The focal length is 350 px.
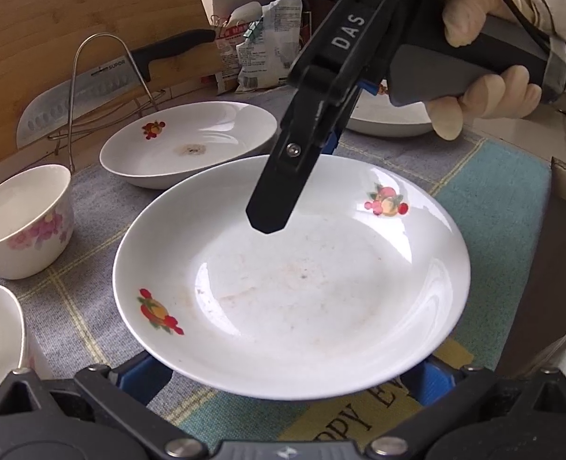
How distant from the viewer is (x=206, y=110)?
0.397 meters

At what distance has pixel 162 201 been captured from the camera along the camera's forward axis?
0.625 feet

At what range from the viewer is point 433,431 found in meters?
0.059

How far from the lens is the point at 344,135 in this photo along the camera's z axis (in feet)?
1.257

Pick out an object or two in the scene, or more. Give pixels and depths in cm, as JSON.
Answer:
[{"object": "white plate", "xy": [290, 293], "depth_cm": 17.0}, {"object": "cutting board", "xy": [74, 29], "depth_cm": 32.1}, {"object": "checked cloth", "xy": [70, 274], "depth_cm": 22.4}]

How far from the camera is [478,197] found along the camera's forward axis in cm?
28.7

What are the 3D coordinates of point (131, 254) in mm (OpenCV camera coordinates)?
(-74, 11, 159)

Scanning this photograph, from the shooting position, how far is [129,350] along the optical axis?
17.7 centimetres

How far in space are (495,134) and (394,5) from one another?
40.9 cm

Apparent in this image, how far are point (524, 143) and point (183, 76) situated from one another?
493 millimetres

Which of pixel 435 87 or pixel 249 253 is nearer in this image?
pixel 435 87

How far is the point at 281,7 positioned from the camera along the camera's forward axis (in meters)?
0.483

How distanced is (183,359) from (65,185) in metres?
0.178

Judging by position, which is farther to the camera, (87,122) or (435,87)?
(87,122)

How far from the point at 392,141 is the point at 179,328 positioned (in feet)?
1.039

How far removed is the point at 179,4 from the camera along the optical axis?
41.0 cm

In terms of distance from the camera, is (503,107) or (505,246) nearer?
(503,107)

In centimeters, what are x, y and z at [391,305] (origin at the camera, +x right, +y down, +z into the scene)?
(5.1, 3.5, 15.8)
